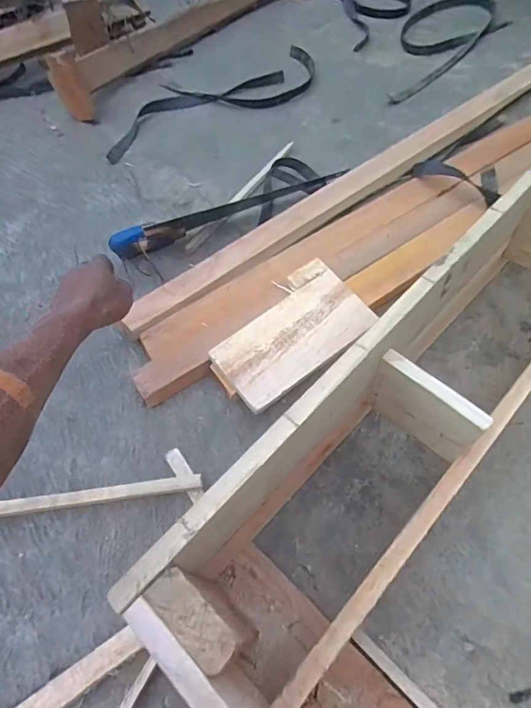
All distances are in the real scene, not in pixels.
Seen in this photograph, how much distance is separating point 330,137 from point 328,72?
28.0 cm

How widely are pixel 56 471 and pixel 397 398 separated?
1.548 feet

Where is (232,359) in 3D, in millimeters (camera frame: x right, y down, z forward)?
(-49, 9, 651)

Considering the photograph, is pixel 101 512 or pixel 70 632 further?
pixel 101 512

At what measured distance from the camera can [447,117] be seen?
0.966m

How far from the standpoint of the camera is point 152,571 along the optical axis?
0.335 m

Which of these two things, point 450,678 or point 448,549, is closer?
point 450,678

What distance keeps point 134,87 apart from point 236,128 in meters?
0.287

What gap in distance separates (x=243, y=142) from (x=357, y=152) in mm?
258

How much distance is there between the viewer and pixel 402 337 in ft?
1.620

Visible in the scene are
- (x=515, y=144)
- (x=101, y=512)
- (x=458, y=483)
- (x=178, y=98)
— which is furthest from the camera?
(x=178, y=98)

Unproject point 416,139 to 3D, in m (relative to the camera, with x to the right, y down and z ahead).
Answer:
(0.319, -0.452, 0.938)

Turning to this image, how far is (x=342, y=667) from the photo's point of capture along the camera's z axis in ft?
1.554

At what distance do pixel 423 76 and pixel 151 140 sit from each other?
0.668 meters

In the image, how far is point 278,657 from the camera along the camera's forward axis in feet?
1.567

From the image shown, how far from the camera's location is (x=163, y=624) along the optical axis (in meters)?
0.318

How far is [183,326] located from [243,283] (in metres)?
0.125

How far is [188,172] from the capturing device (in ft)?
3.163

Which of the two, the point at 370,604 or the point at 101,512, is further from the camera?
the point at 101,512

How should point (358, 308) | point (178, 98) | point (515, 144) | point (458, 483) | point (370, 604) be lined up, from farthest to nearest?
point (178, 98) → point (515, 144) → point (358, 308) → point (458, 483) → point (370, 604)

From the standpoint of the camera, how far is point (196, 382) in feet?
2.232

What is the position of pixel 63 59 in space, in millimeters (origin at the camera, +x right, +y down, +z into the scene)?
(-458, -667, 1010)

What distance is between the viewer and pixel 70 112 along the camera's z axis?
1.095 m
